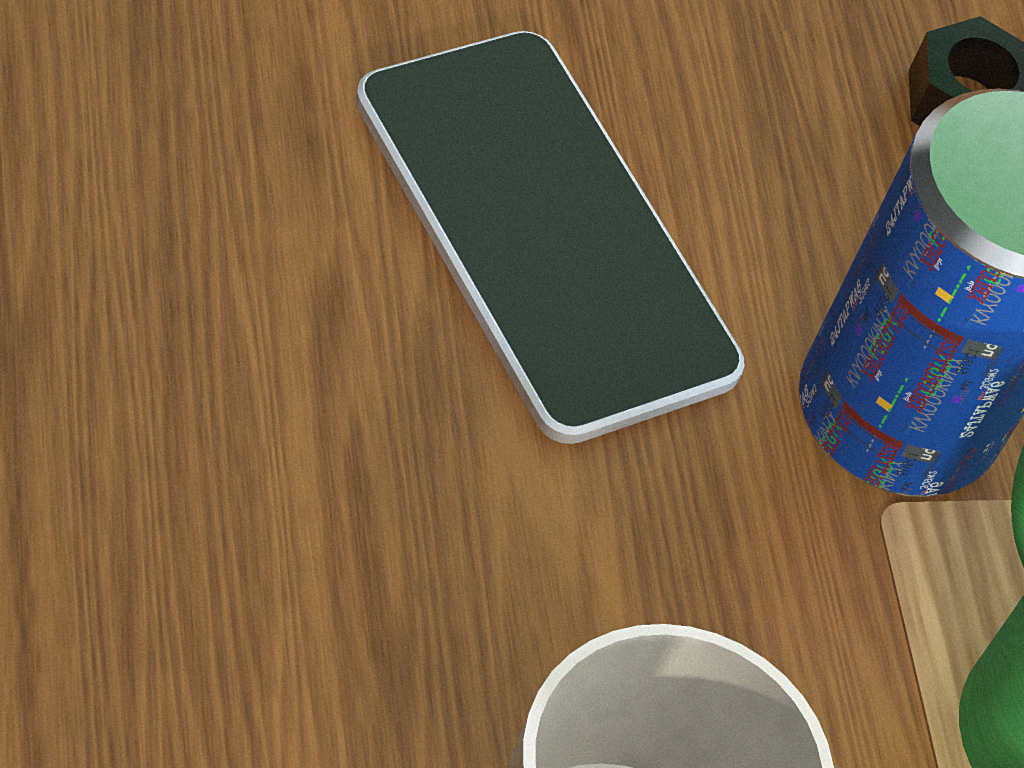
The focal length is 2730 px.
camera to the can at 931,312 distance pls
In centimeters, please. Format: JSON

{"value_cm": 75.8}

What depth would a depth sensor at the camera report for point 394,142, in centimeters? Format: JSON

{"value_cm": 85.9}

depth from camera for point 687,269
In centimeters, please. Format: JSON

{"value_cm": 85.3}

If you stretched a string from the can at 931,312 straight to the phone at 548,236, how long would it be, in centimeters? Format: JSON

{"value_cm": 14.2}

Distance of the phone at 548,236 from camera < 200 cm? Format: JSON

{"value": true}

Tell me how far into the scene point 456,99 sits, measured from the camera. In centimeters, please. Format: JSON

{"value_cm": 87.3}

